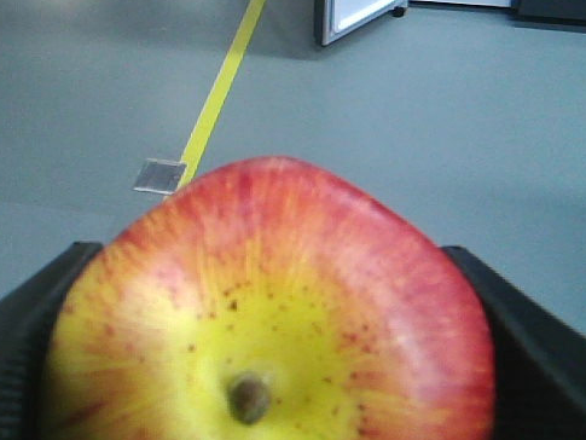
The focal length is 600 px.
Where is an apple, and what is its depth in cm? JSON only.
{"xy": [271, 311], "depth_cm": 8.8}
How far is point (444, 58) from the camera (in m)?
1.911
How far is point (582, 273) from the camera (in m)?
1.335
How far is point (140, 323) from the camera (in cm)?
8.7
